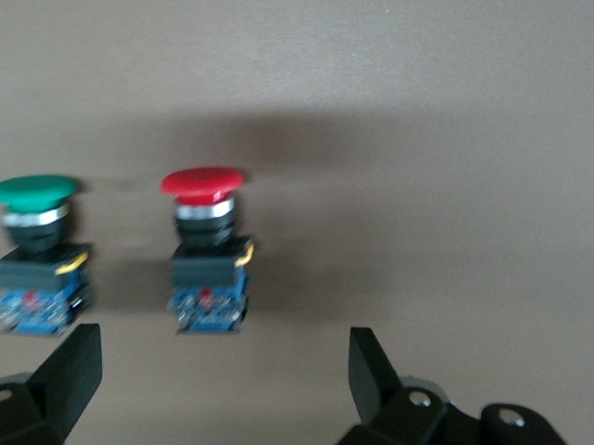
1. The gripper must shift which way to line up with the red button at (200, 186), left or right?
Left
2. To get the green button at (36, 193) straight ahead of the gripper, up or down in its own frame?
Up
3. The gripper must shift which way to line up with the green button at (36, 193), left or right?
Left
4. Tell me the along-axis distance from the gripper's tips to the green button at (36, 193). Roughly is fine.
4 cm
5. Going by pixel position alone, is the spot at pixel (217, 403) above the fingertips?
No
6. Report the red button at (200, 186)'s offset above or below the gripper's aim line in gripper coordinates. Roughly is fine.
Up: 5 cm
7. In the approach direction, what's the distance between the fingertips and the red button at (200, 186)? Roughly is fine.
3 cm
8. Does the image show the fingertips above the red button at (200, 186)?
No
